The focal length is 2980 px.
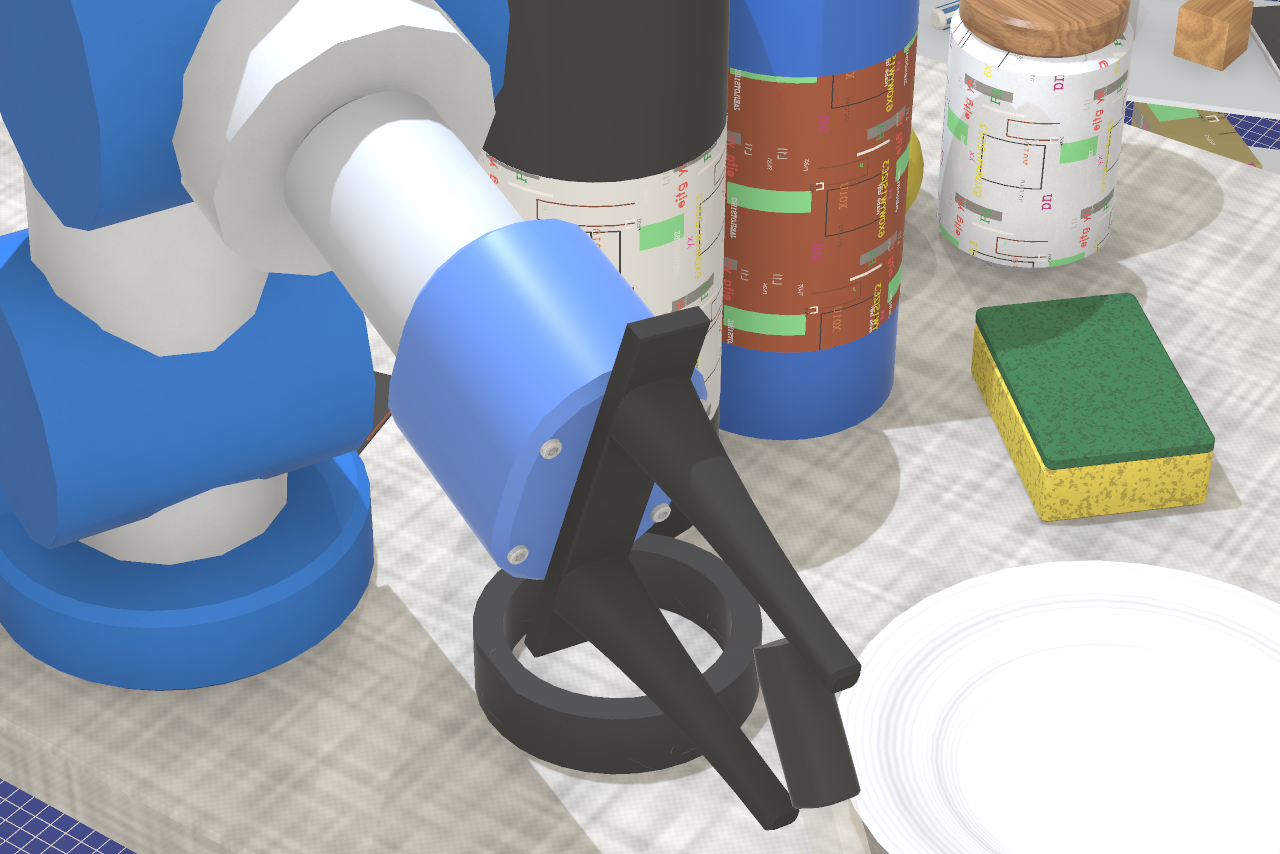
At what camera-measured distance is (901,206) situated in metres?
1.079

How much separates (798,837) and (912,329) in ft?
0.941

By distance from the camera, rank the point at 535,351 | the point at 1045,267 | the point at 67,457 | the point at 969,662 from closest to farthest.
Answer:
the point at 535,351 < the point at 67,457 < the point at 969,662 < the point at 1045,267

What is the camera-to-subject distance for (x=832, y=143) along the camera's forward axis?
40.68 inches

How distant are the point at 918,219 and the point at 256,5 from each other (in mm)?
558

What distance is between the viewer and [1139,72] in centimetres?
264.0

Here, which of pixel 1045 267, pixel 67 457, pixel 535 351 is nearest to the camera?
pixel 535 351

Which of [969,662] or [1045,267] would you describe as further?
[1045,267]

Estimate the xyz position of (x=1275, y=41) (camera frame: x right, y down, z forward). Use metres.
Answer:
(0.570, -0.346, 2.669)

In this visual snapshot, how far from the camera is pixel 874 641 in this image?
992 millimetres

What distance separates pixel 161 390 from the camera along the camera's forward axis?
3.079 ft

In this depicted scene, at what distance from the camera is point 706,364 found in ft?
3.383

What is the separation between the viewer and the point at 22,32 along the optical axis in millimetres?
749

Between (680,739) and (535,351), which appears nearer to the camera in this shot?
(535,351)

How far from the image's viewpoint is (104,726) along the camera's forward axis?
98.1cm

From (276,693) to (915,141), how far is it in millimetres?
370

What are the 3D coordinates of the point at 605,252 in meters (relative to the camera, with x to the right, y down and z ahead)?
(-0.011, -0.057, 0.977)

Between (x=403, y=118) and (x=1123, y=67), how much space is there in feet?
1.674

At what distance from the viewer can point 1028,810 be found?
0.946 meters

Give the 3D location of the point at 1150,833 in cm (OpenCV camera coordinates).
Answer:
(16.1, 12.8, 93.7)

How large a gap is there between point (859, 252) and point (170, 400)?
26.5 centimetres

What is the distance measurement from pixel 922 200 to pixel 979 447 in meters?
0.171

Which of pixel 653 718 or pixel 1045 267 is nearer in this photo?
pixel 653 718
